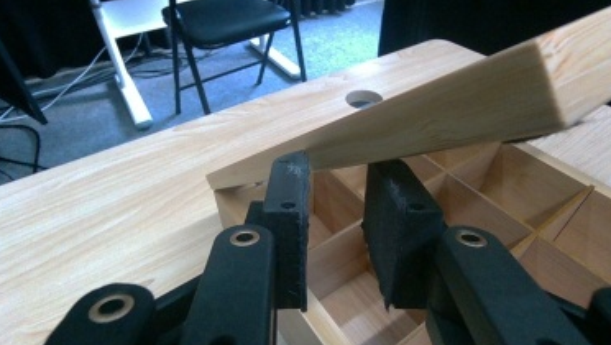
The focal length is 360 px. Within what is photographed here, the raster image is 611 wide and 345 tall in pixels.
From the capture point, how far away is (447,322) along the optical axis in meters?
0.07

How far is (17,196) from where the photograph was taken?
34.6cm

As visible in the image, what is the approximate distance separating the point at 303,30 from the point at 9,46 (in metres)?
1.51

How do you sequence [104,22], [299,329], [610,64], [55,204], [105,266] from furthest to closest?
[104,22] → [55,204] → [105,266] → [299,329] → [610,64]

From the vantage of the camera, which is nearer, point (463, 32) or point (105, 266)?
point (105, 266)

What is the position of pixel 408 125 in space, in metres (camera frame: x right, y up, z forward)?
(0.023, 0.010, 0.080)

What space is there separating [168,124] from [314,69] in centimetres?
79.3

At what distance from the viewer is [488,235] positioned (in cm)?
7.3

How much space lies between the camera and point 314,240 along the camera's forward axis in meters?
0.30

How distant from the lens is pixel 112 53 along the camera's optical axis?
60.20 inches

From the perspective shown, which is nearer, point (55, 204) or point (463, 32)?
point (55, 204)

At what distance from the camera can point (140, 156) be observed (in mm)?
391

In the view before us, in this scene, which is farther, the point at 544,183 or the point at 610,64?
the point at 544,183

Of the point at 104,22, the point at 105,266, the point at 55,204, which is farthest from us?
the point at 104,22

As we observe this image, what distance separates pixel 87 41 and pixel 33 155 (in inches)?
28.96

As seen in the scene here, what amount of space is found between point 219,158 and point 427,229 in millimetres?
334

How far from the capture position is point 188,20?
1160 millimetres

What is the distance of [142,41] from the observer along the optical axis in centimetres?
186.4

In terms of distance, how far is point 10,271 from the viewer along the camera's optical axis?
0.28m

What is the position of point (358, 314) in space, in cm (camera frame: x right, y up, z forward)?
(3.8, -10.1, 25.3)

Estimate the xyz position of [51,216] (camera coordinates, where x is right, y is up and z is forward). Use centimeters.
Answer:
(-23.6, -4.1, 32.7)

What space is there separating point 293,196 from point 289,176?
0.037 ft

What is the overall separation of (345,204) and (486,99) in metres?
0.20
